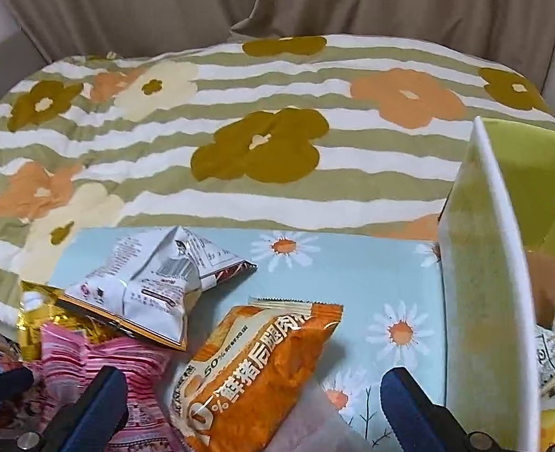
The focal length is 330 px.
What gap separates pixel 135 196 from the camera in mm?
620

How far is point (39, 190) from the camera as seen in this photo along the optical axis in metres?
0.679

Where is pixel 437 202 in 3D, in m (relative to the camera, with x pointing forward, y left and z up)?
(0.524, -0.276, 0.050)

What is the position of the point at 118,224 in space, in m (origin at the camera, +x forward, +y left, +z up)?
(0.557, 0.290, 0.010)

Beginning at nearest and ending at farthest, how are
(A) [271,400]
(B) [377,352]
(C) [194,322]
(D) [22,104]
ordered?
(A) [271,400] < (B) [377,352] < (C) [194,322] < (D) [22,104]

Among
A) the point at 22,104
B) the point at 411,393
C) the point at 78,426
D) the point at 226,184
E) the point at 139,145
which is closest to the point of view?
the point at 78,426

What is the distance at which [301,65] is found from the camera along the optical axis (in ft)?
2.894

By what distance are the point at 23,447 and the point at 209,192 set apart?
55.5 centimetres

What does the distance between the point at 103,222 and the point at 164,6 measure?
102.6cm

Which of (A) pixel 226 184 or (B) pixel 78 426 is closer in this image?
(B) pixel 78 426

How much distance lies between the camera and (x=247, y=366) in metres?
0.158

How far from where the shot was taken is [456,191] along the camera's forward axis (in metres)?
0.221

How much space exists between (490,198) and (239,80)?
2.790ft

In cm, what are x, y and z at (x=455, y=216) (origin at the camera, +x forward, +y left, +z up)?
(22.2, -13.3, 1.2)

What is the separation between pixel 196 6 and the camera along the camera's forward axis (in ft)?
3.505

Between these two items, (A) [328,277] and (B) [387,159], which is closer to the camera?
(A) [328,277]

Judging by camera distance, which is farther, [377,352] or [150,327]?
[377,352]

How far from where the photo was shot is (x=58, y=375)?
0.548 ft

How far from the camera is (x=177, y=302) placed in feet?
0.656

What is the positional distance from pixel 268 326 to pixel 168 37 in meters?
1.422

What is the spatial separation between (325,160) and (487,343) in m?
0.517

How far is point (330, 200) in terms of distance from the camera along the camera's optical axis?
0.560 meters

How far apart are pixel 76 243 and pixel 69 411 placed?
1.051 ft
